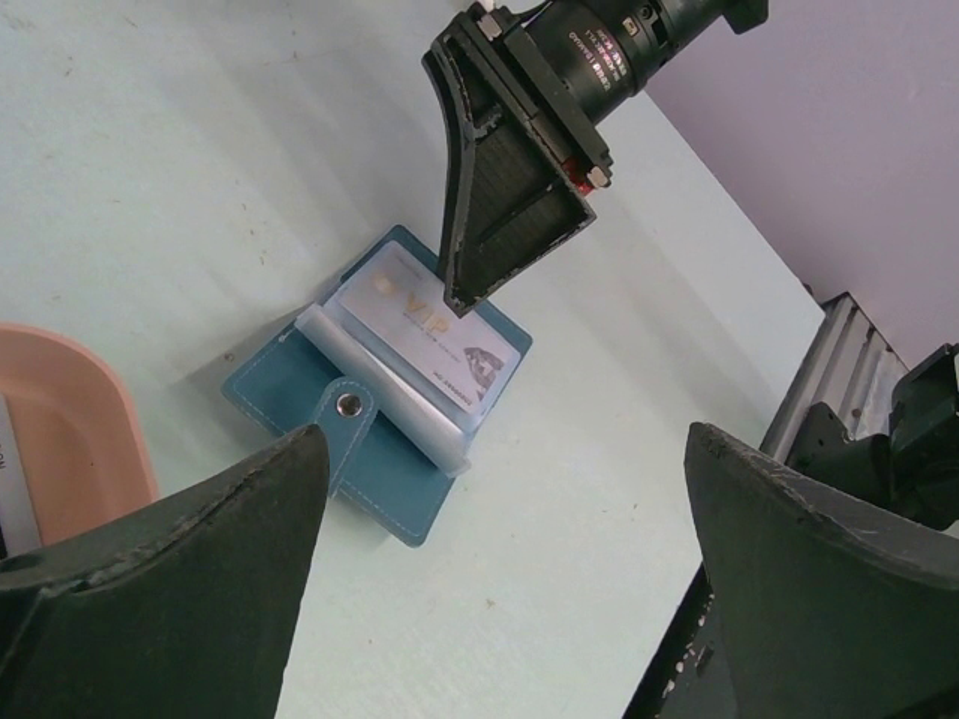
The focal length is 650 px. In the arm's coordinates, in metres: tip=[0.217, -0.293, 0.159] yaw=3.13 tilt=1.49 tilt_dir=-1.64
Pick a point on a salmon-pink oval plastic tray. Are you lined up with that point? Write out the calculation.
Salmon-pink oval plastic tray: at (87, 468)
Spot straight below the gripper: (299, 584)
Error right in the image ≈ -0.083 m
Error up in the image ≈ 0.028 m
Image right, in the arm's axes = (cos(yaw), sin(yaw)) = (cos(3.13), sin(3.13)) = (-1.000, 0.012)
Image up, in the arm's axes = (-sin(yaw), cos(yaw)) = (-0.012, -1.000)
Move = error right × image right + error up × image up = -0.083 × (-1.000, 0.012) + 0.028 × (-0.012, -1.000) = (0.083, -0.029) m
Target = tip + move = (0.217, -0.293) + (0.083, -0.029) = (0.300, -0.322) m
Length of the move = √(0.083² + (-0.029)²) = 0.088 m
Lined up (within 0.02 m)? 0.088 ≥ 0.02, so no
